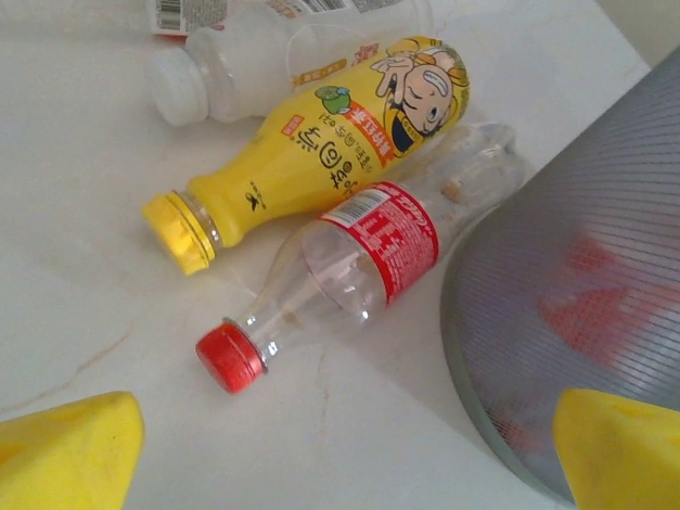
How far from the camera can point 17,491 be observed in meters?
0.061

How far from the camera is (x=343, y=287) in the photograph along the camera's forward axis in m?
0.206

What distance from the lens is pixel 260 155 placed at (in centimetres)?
22.2

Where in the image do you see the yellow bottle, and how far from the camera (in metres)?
(329,147), 0.224 metres

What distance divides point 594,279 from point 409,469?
0.448 ft

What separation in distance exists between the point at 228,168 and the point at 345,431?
0.497ft

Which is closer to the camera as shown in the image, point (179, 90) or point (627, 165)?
point (627, 165)

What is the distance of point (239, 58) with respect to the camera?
23.4 cm

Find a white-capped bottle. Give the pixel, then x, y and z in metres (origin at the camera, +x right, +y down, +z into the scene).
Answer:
[264,60], at (-0.043, -0.110, 0.239)

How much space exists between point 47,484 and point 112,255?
0.583 feet

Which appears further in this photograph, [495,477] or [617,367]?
[495,477]

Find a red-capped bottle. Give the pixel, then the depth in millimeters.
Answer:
[360, 260], 205 millimeters

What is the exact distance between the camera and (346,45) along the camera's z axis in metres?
0.265

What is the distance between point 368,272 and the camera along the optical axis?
20.6 centimetres

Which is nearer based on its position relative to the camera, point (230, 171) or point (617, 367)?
point (617, 367)

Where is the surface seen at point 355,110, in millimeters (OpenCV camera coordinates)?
(8, -79, 231)

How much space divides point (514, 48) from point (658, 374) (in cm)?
38.4

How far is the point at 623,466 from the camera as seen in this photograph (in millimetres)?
72

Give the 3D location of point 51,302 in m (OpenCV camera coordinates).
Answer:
(-0.141, 0.023, 0.206)

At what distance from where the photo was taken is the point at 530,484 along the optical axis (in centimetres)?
24.4
